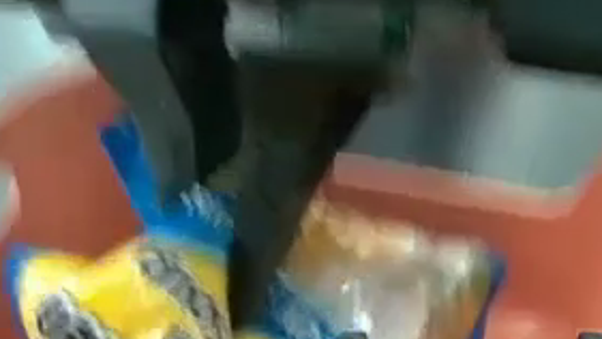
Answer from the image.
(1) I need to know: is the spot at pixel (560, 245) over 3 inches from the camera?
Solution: yep
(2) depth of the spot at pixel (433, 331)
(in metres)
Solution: Maybe 0.187 metres.
